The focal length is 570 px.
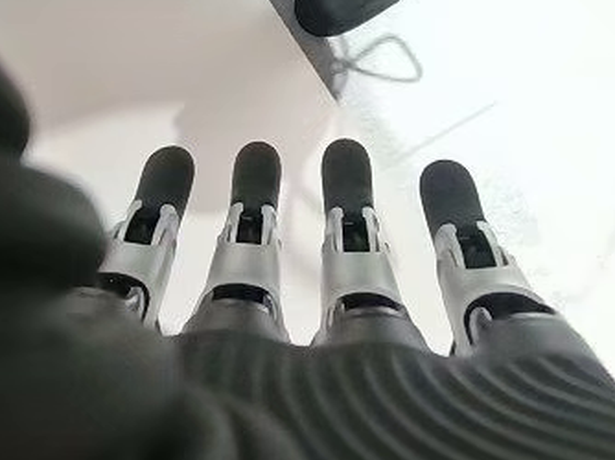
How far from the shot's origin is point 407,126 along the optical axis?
21.52 inches

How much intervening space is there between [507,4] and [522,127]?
4.30 inches

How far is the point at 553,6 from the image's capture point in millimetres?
487

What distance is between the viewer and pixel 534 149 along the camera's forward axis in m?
0.532

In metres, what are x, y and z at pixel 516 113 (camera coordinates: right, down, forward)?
(0.184, -0.105, 0.523)

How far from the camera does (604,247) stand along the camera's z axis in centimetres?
54.9

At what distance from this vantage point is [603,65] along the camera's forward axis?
497mm

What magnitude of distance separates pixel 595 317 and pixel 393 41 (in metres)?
0.307

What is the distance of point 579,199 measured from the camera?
21.22 inches

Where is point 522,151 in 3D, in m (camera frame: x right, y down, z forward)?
(0.191, -0.072, 0.535)

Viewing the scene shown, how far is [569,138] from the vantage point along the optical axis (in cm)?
52.3

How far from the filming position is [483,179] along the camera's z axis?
21.63 inches

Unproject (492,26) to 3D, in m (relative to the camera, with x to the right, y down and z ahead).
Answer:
(0.162, -0.179, 0.502)

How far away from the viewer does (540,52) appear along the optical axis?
50.2 centimetres
